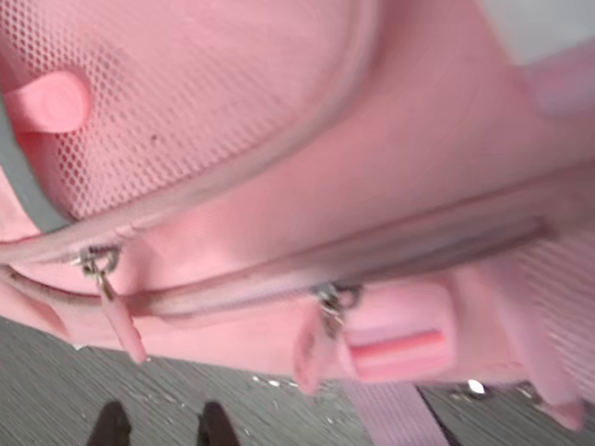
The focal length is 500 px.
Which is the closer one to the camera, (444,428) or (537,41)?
(537,41)

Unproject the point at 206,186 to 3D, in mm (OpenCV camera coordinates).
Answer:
(-20, -8, 108)

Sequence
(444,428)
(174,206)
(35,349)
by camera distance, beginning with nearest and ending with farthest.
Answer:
(174,206) → (444,428) → (35,349)

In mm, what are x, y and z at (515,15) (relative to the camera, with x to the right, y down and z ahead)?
(33, -31, 86)

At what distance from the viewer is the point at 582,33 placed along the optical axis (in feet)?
0.284

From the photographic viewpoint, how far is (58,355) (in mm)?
256

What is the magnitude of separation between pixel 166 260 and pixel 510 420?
0.160 metres

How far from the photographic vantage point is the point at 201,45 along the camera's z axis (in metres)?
0.098

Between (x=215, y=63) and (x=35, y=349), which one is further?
(x=35, y=349)

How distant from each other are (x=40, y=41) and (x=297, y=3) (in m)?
0.063

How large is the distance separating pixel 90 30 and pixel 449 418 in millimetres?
198

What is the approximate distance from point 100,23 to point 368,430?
19.3 centimetres

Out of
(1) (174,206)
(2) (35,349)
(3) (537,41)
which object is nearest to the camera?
(3) (537,41)

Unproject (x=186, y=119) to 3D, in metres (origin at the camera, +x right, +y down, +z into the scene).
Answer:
(-0.024, -0.021, 0.104)

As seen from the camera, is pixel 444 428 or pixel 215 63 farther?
pixel 444 428

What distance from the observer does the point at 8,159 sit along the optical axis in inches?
4.39

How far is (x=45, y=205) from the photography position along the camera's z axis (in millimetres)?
116

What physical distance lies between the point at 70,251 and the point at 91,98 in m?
0.040

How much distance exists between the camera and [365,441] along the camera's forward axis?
23.9cm

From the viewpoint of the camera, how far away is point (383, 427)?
235 mm

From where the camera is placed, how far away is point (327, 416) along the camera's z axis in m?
0.239

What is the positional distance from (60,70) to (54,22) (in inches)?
0.43

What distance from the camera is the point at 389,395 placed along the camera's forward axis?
0.230m
